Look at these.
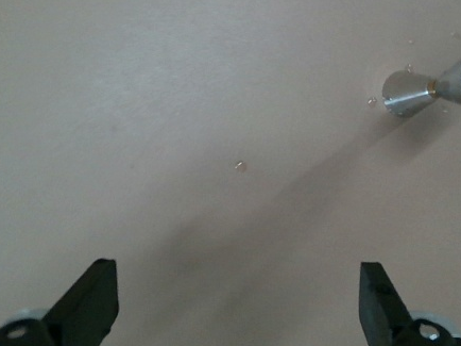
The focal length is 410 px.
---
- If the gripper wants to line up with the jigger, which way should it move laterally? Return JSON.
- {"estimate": "right"}
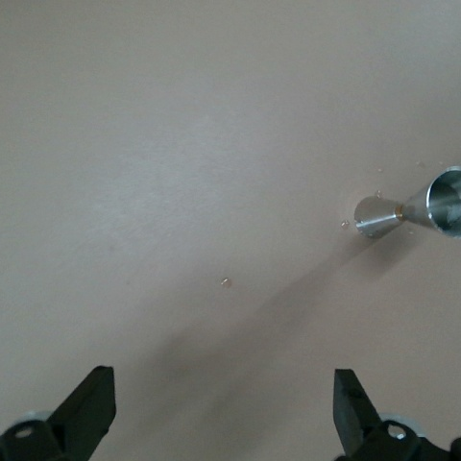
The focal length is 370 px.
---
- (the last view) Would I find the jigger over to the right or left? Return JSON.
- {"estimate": "right"}
